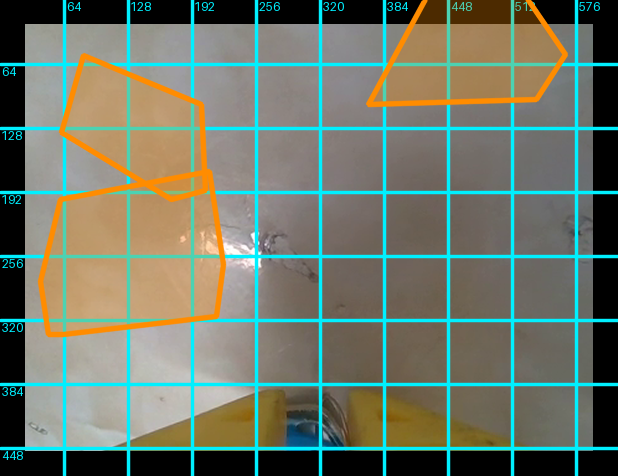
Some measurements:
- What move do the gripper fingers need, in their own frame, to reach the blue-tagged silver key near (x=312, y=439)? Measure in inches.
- left: 0.0 inches, then down: 0.4 inches, then forward: 0.1 inches
